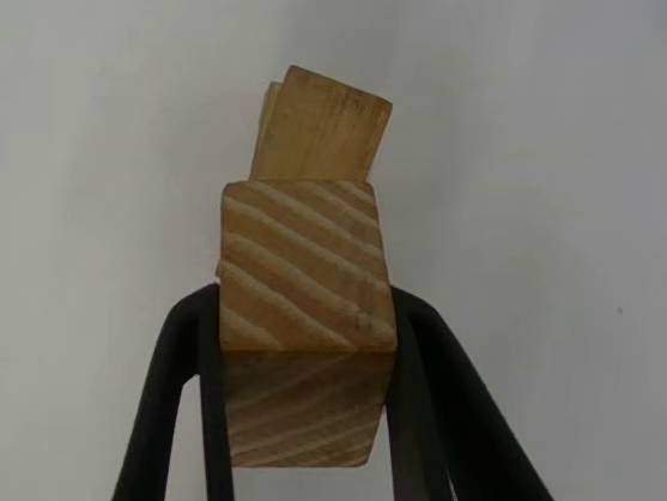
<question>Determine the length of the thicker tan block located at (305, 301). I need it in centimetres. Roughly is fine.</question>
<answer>5 cm</answer>
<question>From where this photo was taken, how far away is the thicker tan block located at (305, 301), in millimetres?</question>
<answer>113 mm</answer>
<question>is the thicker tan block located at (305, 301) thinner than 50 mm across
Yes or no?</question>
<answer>yes</answer>
